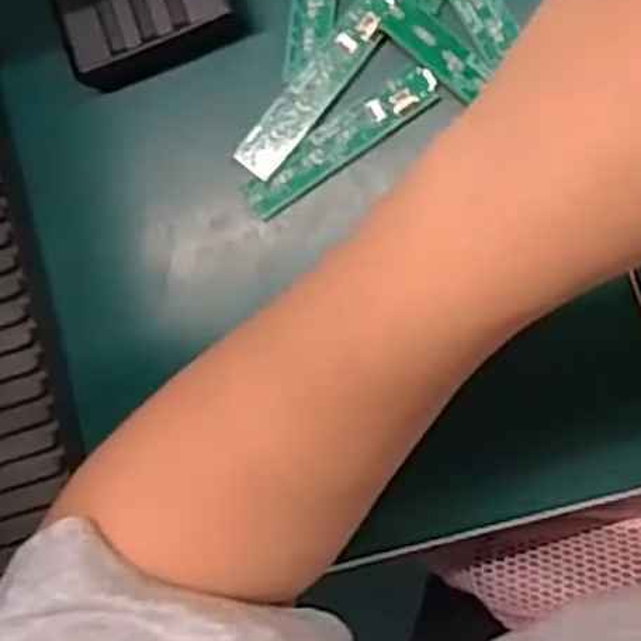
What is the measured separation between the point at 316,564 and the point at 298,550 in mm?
13

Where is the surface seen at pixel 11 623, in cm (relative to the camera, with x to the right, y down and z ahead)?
(-8.0, 7.9, 28.3)

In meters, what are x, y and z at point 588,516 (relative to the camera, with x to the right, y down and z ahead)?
(0.111, 0.081, 0.400)

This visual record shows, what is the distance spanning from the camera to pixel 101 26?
380mm

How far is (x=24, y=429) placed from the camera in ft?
1.247

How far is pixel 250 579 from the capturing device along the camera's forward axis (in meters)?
0.300

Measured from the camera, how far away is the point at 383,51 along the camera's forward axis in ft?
1.201

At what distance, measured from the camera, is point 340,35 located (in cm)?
37.0

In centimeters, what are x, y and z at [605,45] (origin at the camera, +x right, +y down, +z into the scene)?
(5.2, -5.1, 17.3)

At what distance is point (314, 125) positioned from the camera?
0.375m

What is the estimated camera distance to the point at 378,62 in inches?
14.45

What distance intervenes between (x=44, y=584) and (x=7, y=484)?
112 mm

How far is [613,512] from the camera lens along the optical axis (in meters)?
0.395

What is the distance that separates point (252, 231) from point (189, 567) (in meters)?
0.141

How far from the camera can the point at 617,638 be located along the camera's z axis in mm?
368
